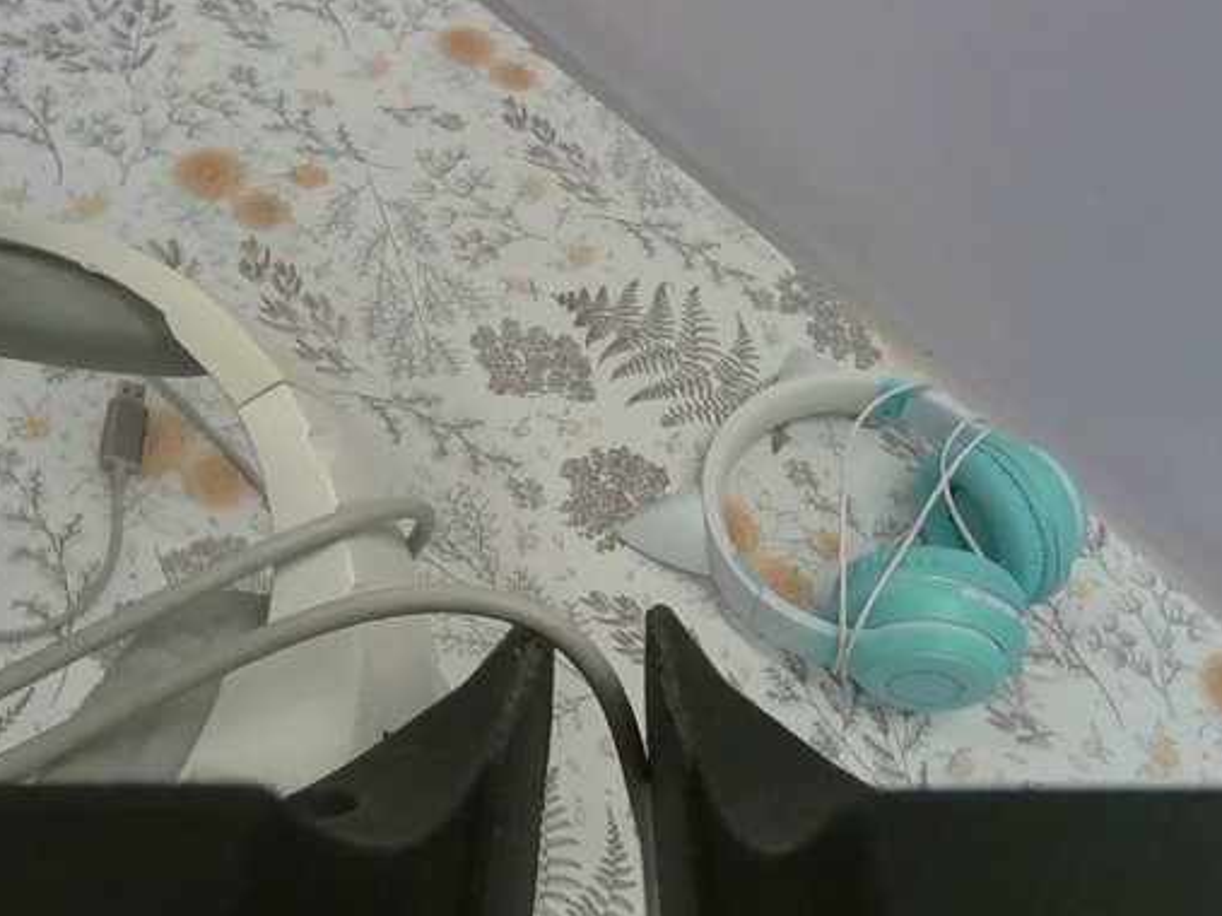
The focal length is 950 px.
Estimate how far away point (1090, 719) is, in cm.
48.1
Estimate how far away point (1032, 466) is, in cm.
45.0
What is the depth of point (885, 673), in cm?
42.0
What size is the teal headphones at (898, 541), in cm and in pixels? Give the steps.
Real size ≈ 16.8 cm
Endpoints: (715, 440), (1025, 612)
Size in pixels = √((1025 − 715)² + (612 − 440)²) = 355 px
